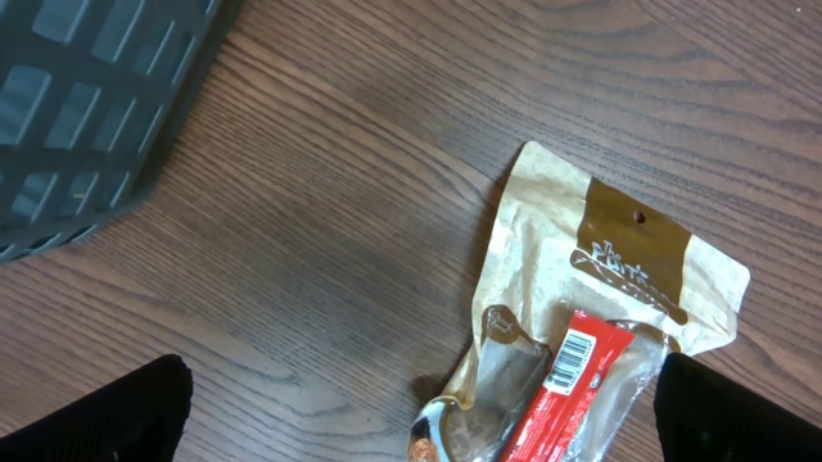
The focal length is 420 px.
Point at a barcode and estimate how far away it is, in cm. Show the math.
Position in the image: (578, 344)
Opposite edges: (557, 392), (583, 332)
Size in the image = √((583 − 557)² + (392 − 332)²) = 65 px
Physical size ≈ 3.3 cm
Distance from the camera = focal length × physical size ÷ size in the image = 420 × 3.3 ÷ 65 = 21.3 cm
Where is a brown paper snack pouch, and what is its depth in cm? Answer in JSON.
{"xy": [588, 254], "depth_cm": 21.2}
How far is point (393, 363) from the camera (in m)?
0.256
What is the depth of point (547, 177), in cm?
23.7
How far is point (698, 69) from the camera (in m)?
0.236
